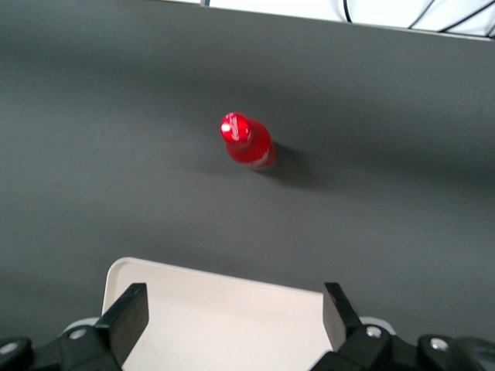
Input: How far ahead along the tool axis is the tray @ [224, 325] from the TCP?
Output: 10.7 inches.
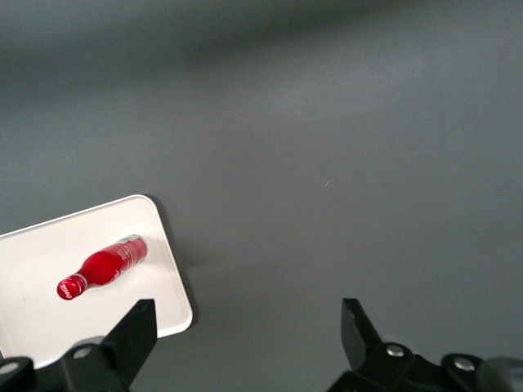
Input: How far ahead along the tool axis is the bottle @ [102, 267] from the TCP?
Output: 11.3 inches.
